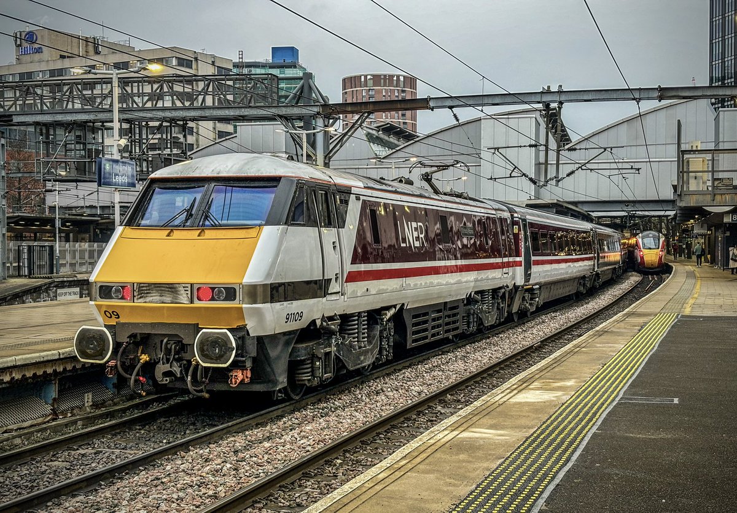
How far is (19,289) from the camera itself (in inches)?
1073

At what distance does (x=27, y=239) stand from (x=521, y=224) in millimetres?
29781

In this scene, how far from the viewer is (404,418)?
10883 millimetres

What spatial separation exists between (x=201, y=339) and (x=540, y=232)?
1769cm

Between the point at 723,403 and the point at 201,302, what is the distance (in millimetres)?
7449

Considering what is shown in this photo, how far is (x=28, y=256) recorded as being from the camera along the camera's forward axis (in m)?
35.2

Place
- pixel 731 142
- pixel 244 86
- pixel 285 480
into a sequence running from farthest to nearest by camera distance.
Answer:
pixel 731 142
pixel 244 86
pixel 285 480

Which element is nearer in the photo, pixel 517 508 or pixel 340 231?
pixel 517 508

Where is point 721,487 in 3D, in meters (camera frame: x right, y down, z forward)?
(3.31, 2.17, 7.20)

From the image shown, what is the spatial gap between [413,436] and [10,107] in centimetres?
2480

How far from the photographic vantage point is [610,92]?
75.2 ft

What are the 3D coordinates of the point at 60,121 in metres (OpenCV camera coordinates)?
(-10.78, -4.74, 26.81)

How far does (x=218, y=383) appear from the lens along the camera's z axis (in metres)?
10.0

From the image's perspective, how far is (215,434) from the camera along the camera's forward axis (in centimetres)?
956

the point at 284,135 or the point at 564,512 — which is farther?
the point at 284,135

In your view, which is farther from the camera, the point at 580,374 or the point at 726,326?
the point at 726,326

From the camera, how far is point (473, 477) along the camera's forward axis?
7566 millimetres

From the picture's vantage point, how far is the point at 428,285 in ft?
51.7

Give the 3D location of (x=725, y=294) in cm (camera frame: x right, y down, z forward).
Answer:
(1426, 151, 3059)

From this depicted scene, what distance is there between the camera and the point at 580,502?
6785 millimetres

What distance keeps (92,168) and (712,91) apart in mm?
24589

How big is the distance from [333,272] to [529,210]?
50.8ft

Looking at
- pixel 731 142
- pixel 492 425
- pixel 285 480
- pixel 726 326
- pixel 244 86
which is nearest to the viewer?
pixel 285 480
